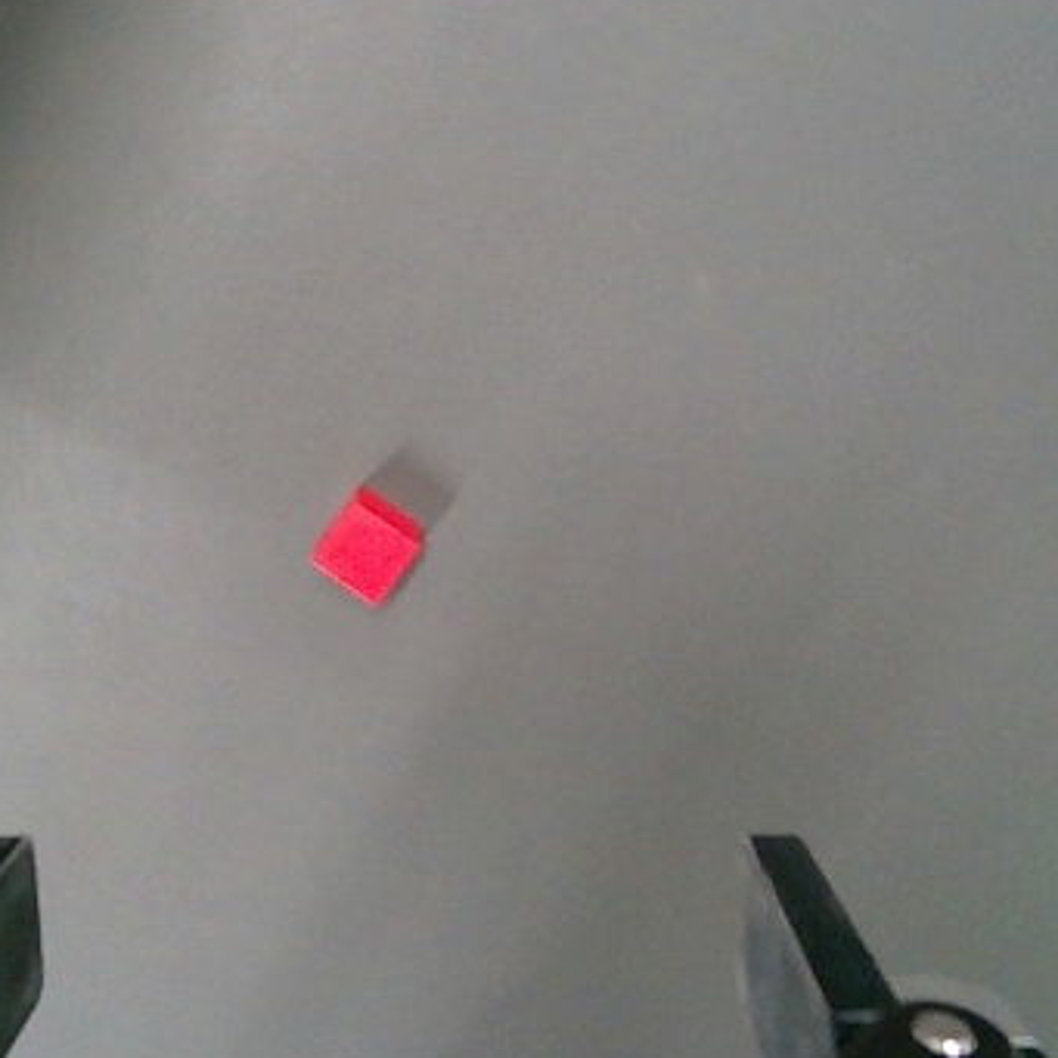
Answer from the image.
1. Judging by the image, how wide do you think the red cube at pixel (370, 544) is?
38 millimeters
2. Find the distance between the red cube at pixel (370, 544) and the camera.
547 millimeters
